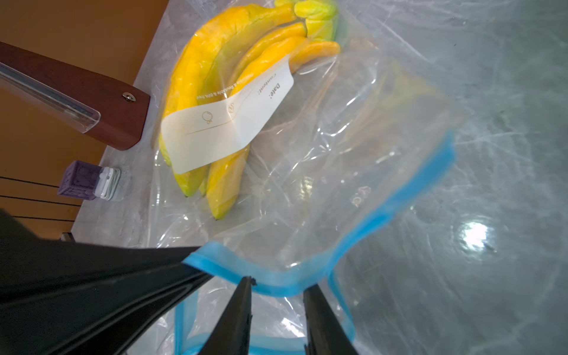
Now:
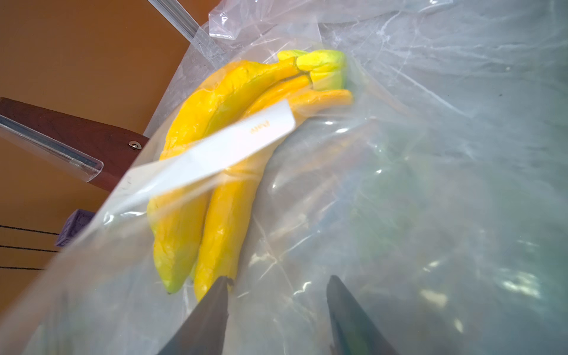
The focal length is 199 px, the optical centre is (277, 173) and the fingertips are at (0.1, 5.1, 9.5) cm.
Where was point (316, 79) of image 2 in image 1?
[311, 27]
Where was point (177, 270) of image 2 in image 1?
[191, 180]
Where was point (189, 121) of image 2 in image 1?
[194, 59]
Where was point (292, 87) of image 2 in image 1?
[289, 33]
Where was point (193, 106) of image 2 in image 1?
[198, 45]
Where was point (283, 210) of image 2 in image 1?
[282, 146]
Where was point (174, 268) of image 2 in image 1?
[189, 177]
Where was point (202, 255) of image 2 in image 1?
[212, 173]
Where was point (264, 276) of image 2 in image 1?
[265, 192]
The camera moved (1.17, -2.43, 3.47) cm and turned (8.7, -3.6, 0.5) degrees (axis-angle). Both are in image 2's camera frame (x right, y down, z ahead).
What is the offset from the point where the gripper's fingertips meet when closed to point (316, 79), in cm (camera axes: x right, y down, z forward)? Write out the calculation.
Same point in image 1: (311, 27)
Lens distortion: small, but non-square pixels can throw off triangulation
Estimated depth ≈ 16.4 cm
Right of the camera ≈ 3.2 cm
Down from the camera ≈ -7.2 cm
From the fingertips = (right, down, depth) - fingertips = (3.2, -7.2, 16.4) - (0.1, 5.1, 9.5) = (3.1, -12.3, 6.9) cm
If I closed now, would that point be between the fingertips? no
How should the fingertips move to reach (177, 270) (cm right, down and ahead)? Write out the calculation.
Same point in image 1: (191, 180)
Lens distortion: small, but non-square pixels can throw off triangulation
Estimated depth ≈ 13.8 cm
Right of the camera ≈ -7.0 cm
Down from the camera ≈ 6.3 cm
From the fingertips = (right, down, depth) - fingertips = (-7.0, 6.3, 13.8) - (0.1, 5.1, 9.5) = (-7.1, 1.2, 4.3) cm
If I closed now, would that point be between the fingertips? no
